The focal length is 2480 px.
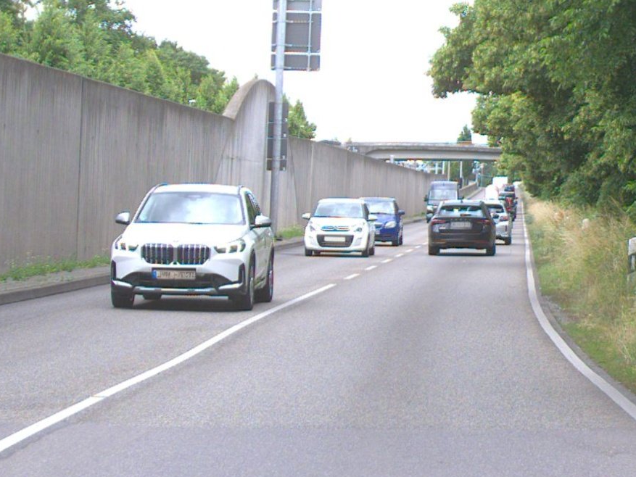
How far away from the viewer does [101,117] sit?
4329 centimetres

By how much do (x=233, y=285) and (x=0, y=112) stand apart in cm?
501

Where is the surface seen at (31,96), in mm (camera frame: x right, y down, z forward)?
(-4273, -2099, 37226)

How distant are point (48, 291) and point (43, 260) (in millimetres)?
4260

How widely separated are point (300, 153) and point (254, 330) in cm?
4718

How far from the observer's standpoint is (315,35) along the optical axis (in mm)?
74231

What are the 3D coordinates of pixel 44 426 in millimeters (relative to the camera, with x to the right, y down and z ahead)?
(-1749, 1198, 15956)

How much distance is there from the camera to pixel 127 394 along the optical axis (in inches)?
736

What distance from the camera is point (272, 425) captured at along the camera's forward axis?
53.1 feet

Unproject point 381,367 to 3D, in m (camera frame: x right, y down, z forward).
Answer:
(0.56, 1.12, 21.59)

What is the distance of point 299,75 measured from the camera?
243 feet

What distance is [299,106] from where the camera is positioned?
74039 mm

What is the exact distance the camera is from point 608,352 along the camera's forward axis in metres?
23.7

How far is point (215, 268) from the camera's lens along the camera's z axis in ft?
106

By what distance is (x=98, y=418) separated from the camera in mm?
16627
